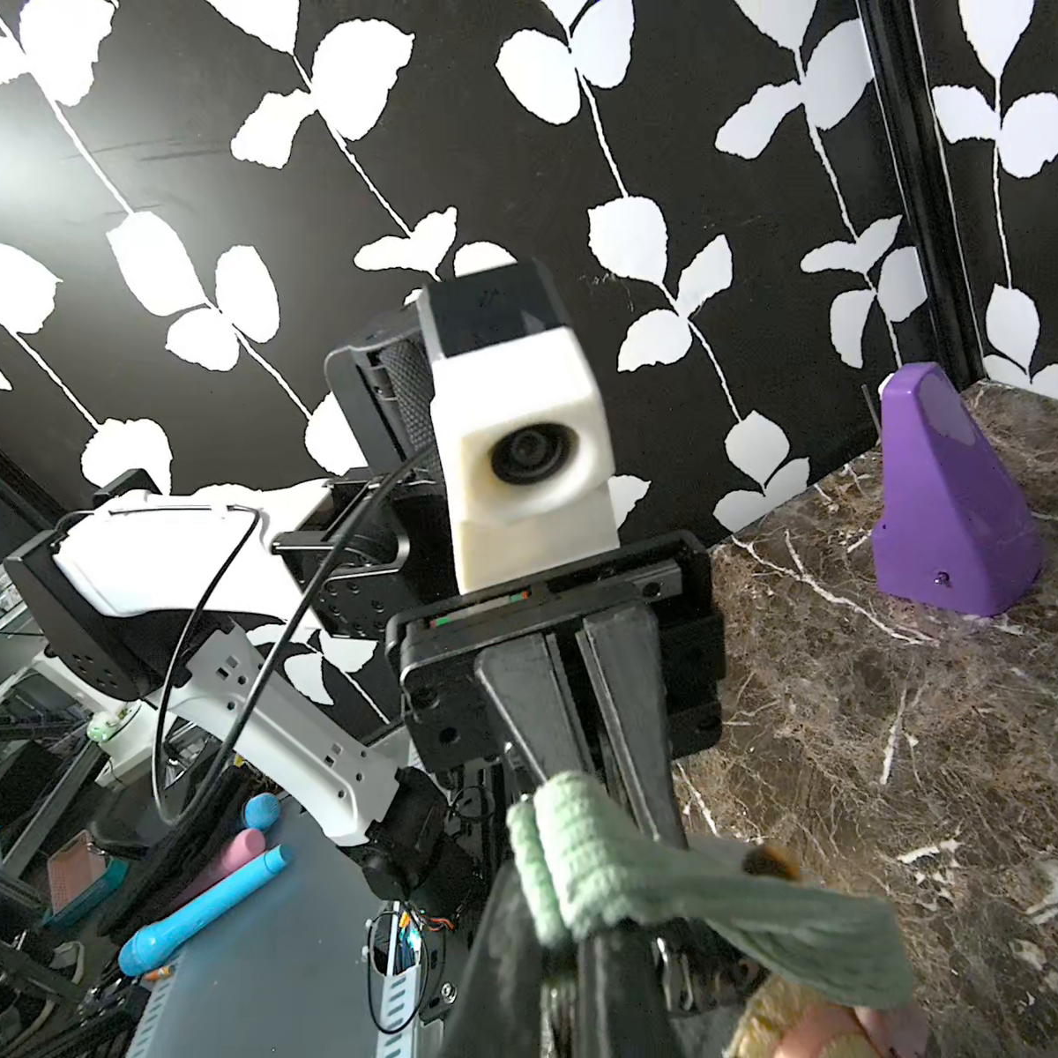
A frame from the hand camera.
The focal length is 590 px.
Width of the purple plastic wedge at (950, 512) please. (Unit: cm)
10.9cm.
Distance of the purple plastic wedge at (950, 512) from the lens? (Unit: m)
0.467m.
